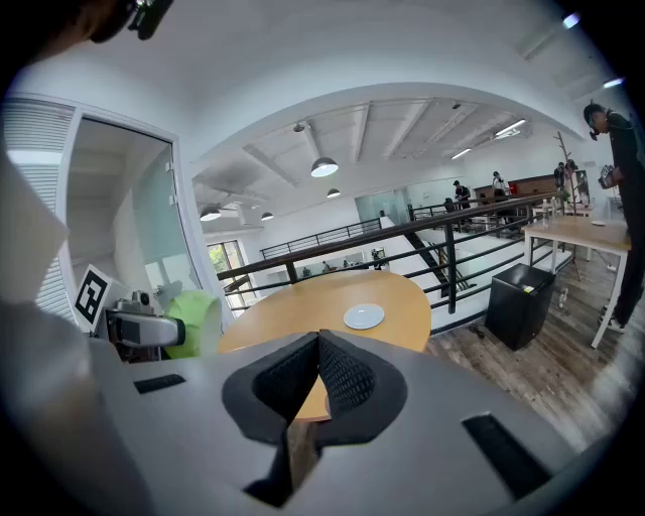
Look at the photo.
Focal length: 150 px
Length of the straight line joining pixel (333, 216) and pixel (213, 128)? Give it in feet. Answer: 19.9
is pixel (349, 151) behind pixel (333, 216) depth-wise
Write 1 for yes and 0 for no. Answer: 0
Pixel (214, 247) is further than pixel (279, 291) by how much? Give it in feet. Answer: 14.5
